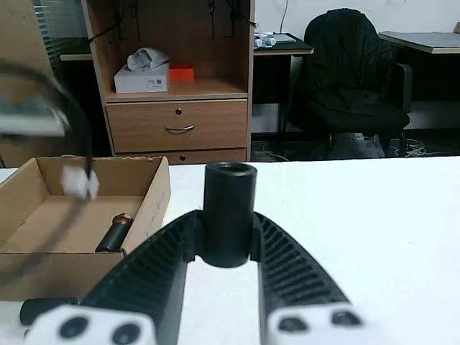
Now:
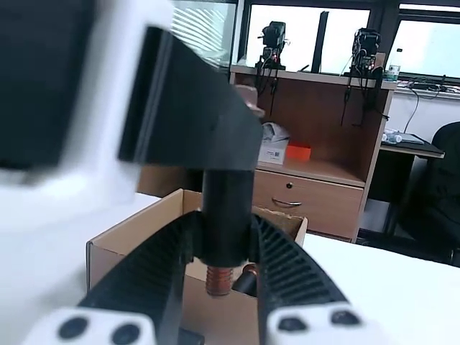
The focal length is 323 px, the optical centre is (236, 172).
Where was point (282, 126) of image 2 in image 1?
[158, 50]
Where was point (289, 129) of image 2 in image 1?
[166, 51]
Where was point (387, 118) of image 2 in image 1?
[254, 24]
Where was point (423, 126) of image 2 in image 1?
[296, 23]
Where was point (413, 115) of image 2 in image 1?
[286, 12]
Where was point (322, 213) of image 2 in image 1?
[216, 131]
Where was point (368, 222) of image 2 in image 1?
[264, 125]
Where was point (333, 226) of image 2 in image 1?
[228, 141]
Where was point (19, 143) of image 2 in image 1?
out of view
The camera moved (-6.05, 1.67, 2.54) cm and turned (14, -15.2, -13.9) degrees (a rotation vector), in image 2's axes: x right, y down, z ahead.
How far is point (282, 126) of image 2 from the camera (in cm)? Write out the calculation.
Match in image 1: (158, 50)
Lens distortion: small
With the camera's turn undone = (158, 50) rotated by (-14, 15.2, 13.9) degrees = (267, 131)
Parallax in x = 267 - 282 = -15 px
Pixels from centre = 267 - 236 = 31 px
Depth = (focal length · move right - pixels from centre · move ahead) / parallax = (323 · (-6.05) - 31 · 2.54) / (-15) = (-1954.15 - 78.74) / (-15) = -2032.89 / (-15) = 135.5 cm
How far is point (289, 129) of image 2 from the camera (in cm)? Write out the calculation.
Match in image 1: (166, 51)
Lens distortion: small
With the camera's turn undone = (166, 51) rotated by (-14, 15.2, 13.9) degrees = (274, 133)
Parallax in x = 274 - 289 = -15 px
Pixels from centre = 274 - 236 = 38 px
Depth = (focal length · move right - pixels from centre · move ahead) / parallax = (323 · (-6.05) - 38 · 2.54) / (-15) = (-1954.15 - 96.52) / (-15) = -2050.67 / (-15) = 136.7 cm
